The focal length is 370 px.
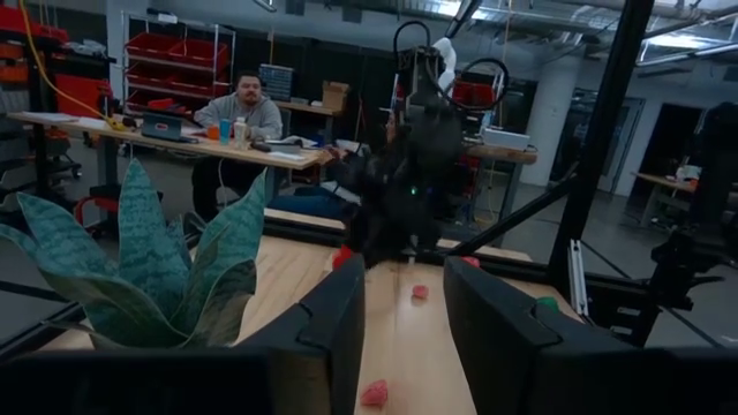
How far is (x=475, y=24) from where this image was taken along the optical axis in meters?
4.92

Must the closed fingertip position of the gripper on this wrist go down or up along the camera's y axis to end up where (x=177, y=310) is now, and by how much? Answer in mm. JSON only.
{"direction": "down", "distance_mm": 51}

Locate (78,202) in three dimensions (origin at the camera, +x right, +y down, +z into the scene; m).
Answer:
(-2.147, -0.064, 2.710)

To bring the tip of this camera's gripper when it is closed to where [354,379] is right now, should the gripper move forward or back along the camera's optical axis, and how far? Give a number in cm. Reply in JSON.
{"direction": "back", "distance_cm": 2.4}

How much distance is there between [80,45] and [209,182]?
1.32m

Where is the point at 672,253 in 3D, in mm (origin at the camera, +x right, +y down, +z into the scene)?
(601, 84, 736)

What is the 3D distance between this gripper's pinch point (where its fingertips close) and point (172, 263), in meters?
0.23

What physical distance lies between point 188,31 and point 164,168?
90.38 inches

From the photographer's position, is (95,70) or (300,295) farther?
(95,70)

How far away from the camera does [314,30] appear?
16.436 ft

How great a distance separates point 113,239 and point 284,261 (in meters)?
2.56

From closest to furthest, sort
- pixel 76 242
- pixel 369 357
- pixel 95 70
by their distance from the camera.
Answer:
pixel 76 242 → pixel 369 357 → pixel 95 70

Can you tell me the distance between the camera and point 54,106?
2505mm

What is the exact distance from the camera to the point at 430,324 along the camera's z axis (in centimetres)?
57.6

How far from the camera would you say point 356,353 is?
0.288 feet

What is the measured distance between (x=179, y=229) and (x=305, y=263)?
417mm

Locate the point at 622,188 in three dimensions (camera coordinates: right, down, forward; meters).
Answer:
(3.455, -0.311, 5.101)

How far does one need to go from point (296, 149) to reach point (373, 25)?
3232 millimetres

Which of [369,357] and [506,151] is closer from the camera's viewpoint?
[369,357]

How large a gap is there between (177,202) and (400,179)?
326.1 cm

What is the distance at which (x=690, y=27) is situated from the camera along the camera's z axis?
412.5 cm

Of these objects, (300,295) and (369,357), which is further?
(300,295)

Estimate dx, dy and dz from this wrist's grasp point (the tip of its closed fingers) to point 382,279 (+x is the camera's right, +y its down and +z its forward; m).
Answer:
(0.010, 0.109, 0.592)

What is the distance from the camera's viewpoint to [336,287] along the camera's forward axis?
0.08 meters

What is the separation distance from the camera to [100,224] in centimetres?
267.3

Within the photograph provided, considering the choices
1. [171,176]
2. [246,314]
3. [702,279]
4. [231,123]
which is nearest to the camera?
[246,314]

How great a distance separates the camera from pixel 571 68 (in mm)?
4905
